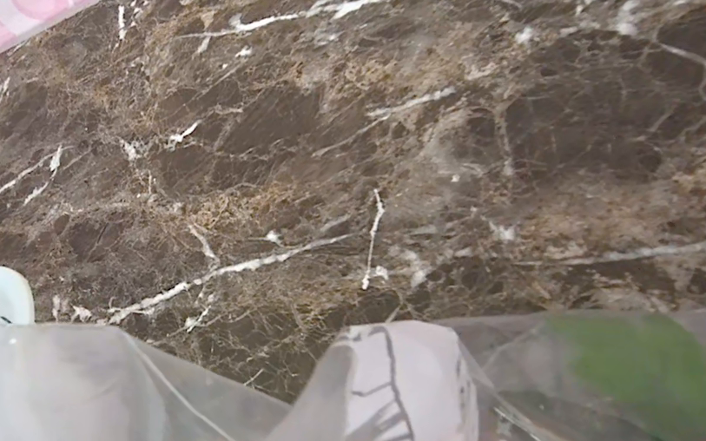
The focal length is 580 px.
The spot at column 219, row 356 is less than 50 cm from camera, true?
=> Yes
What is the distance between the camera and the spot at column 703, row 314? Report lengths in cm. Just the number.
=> 27.6
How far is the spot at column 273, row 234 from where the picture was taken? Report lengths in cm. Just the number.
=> 35.8
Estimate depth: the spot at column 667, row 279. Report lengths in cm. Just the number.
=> 28.8
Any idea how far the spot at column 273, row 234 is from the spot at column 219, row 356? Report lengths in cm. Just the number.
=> 7.6
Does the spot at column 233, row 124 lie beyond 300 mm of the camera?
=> Yes
